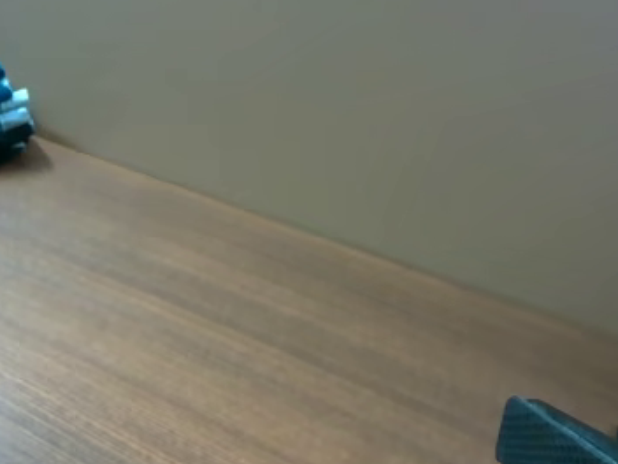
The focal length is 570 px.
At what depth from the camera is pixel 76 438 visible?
12.51 inches

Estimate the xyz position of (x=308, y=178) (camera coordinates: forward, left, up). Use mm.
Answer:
(642, 3, 60)

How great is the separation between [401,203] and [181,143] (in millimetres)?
265

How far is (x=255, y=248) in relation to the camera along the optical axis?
0.592m

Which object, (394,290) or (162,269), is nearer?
(162,269)

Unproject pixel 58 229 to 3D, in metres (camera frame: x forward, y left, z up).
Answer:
(0.522, 0.240, 0.002)

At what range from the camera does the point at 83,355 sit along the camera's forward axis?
38.0 cm

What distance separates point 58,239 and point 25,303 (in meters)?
0.106

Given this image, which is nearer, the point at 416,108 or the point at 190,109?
the point at 416,108

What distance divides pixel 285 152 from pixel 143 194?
172 mm

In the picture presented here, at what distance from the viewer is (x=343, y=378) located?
0.437 m

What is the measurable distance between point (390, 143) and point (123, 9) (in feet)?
1.118

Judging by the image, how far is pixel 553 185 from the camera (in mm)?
574

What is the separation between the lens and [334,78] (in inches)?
23.32

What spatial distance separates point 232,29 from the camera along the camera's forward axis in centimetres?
60.2

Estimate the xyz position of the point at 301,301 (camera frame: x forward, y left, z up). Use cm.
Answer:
(52.1, 0.9, -6.2)

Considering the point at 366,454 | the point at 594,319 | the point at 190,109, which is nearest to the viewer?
the point at 366,454

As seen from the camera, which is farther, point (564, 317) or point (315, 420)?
point (564, 317)

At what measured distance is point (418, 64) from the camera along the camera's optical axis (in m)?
0.566

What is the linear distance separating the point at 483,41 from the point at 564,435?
20.36 inches

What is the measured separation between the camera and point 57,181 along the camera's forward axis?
617 mm

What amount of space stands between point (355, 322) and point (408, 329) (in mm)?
49

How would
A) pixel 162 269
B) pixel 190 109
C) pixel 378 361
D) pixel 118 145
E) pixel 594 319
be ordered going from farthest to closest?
pixel 118 145 > pixel 190 109 > pixel 594 319 > pixel 162 269 > pixel 378 361
